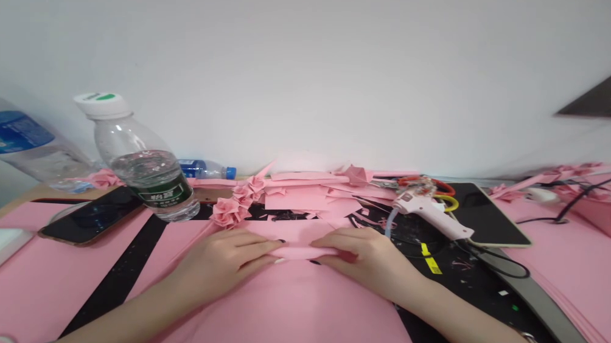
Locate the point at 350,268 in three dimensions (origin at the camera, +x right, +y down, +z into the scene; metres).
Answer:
(0.050, 0.146, 0.214)

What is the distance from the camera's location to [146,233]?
24.9cm

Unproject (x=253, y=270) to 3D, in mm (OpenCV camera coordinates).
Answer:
(-61, 153, 205)

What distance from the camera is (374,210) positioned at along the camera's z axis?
356 mm

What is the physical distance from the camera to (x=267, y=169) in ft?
1.110

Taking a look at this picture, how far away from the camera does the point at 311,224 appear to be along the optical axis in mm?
308

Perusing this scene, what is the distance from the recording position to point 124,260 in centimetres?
21.4

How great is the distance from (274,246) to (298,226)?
0.078m

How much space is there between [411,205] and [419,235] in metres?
0.068

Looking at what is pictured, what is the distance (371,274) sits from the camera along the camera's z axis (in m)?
0.197

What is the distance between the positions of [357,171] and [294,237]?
0.183 metres

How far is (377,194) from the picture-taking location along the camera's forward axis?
0.383 metres

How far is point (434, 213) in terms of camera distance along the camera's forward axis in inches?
12.62

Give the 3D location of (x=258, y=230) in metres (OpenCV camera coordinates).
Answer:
(-0.074, 0.124, 0.283)

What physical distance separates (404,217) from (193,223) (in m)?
0.362

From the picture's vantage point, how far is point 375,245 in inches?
7.95

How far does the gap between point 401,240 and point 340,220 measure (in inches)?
3.90

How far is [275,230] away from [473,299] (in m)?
0.274
